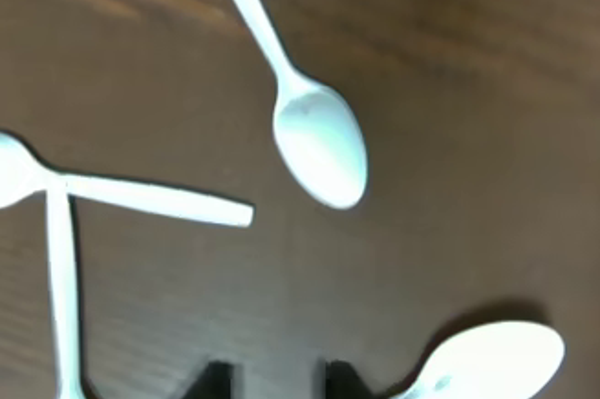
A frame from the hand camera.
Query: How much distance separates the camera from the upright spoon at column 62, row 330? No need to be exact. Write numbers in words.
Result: twenty-eight centimetres
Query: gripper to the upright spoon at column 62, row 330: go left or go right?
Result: left
